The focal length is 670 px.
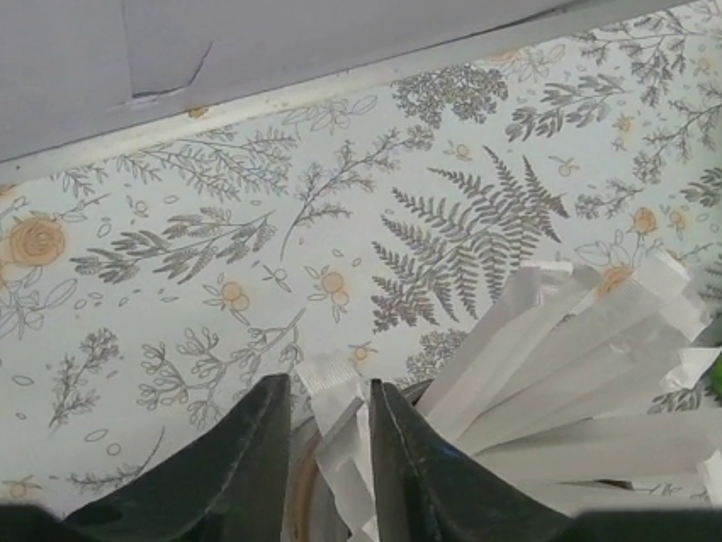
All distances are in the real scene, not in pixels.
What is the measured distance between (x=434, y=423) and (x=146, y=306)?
19.7 cm

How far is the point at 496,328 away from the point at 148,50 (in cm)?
24.7

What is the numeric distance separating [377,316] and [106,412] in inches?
6.16

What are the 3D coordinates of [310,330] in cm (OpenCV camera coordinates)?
(-2.9, 3.3, 37.1)

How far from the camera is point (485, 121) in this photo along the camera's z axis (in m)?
0.442

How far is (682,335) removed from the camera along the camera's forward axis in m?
0.188

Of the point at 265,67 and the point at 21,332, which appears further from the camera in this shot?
the point at 265,67

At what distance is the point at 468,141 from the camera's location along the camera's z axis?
0.434m

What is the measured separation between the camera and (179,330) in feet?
1.151

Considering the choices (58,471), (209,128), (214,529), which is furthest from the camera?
(209,128)

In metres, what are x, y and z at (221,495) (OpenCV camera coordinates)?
(-0.017, 0.028, 0.080)

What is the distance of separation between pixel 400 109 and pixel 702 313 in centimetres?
27.4

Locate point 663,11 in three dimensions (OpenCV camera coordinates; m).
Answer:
(0.224, -0.193, 0.513)

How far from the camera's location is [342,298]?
0.382m

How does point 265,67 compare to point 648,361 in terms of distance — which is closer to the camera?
point 648,361

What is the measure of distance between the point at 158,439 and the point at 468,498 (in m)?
0.284

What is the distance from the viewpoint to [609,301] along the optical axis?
0.188 metres

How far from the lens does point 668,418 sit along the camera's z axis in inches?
7.88

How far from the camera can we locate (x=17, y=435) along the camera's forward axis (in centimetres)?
31.5

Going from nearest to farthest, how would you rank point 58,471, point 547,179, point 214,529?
point 214,529 < point 58,471 < point 547,179

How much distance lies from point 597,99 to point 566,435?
0.318 metres

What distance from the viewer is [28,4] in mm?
274
